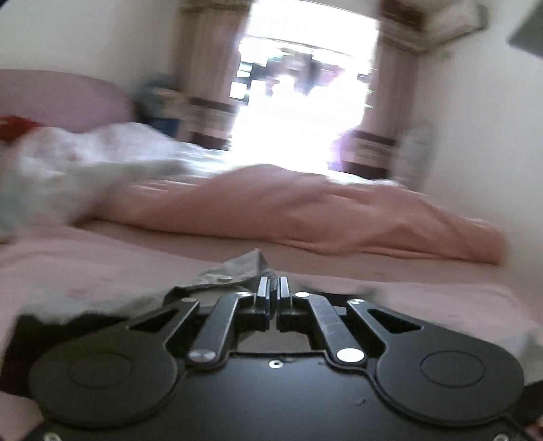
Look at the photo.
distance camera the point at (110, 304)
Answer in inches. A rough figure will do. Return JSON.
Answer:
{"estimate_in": 11}
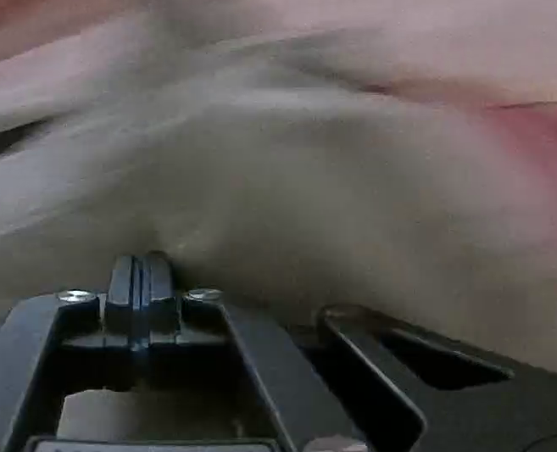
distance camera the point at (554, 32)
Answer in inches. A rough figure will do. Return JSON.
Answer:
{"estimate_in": 10}
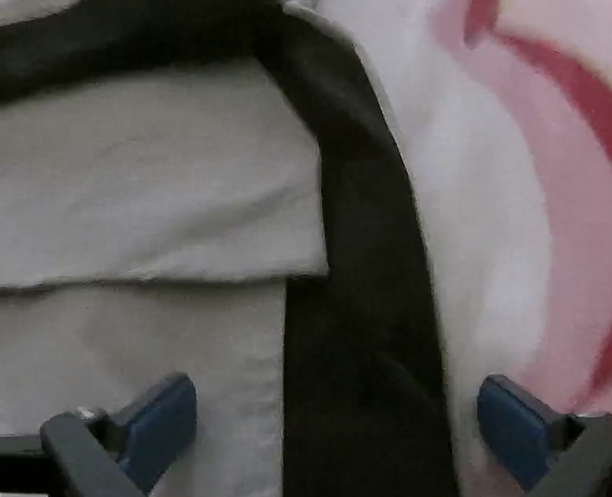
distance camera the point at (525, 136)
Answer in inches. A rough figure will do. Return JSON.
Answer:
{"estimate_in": 9}
